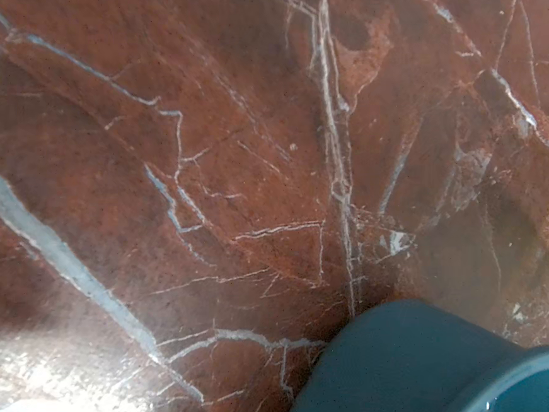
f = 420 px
Between the spot at pixel (99, 19) and the spot at pixel (546, 252), the one closer to the camera is the spot at pixel (99, 19).
In camera coordinates, the spot at pixel (60, 395) has a depth of 12.4 centimetres.
In camera coordinates, the spot at pixel (285, 306) has a depth of 15.8 centimetres.
The actual distance between the spot at pixel (108, 112) and the spot at pixel (60, 395) is close to 8.2 centimetres.
From the viewpoint of this photo, the spot at pixel (108, 112) is 11.4 centimetres away.
Relative to the camera, the spot at pixel (14, 302) sits at a depth of 11.2 centimetres.
Measured from the camera, the spot at pixel (111, 159) is 11.7 centimetres away.
